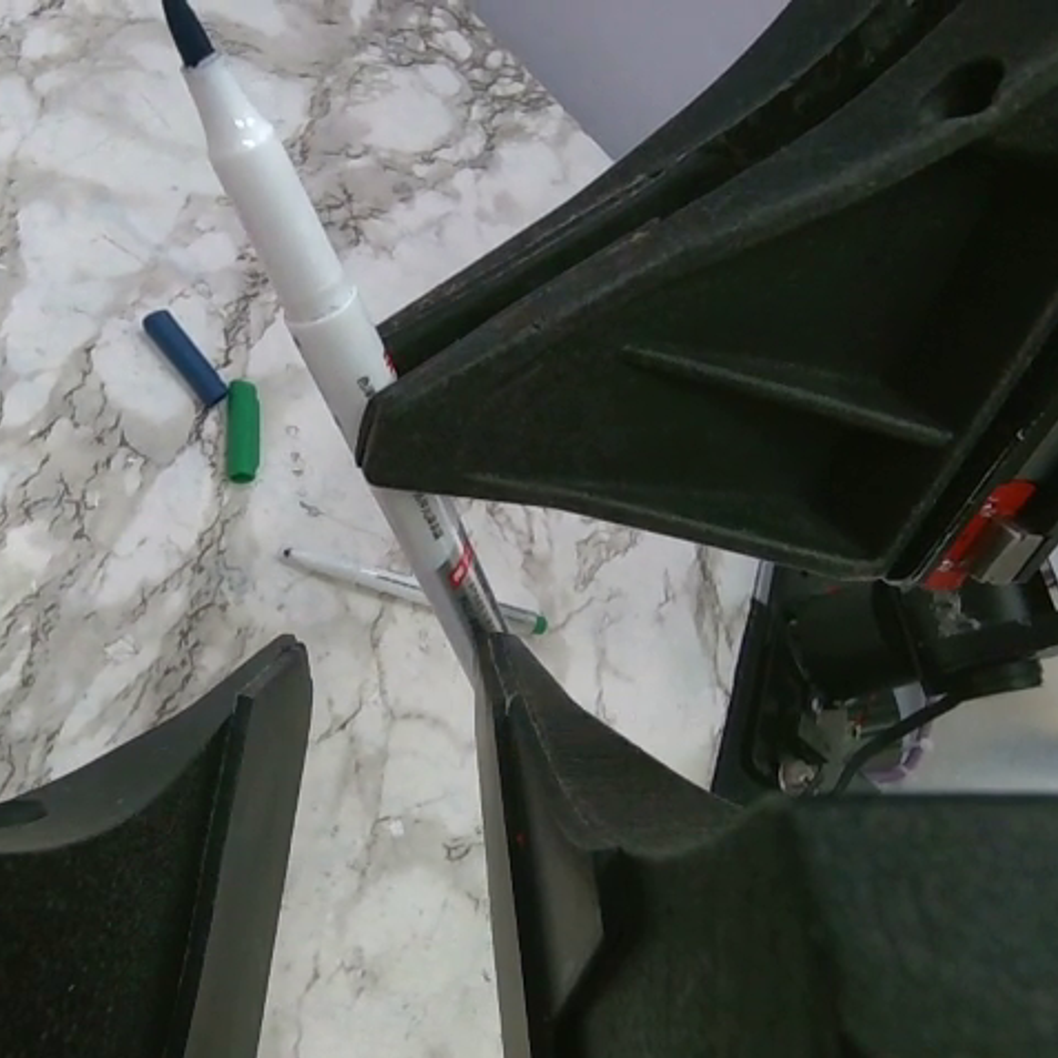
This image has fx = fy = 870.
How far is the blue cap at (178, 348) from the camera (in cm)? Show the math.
Real size ≈ 4.3 cm
Edge pixels: (150, 313), (219, 400)
Apparent size = √((219 − 150)² + (400 − 313)²) = 111 px
Distance from the camera = focal length × real size ÷ apparent size = 870 × 4.3 ÷ 111 = 33.7 cm
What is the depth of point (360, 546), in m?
0.369
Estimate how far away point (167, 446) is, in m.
0.334
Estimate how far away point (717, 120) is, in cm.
11.6
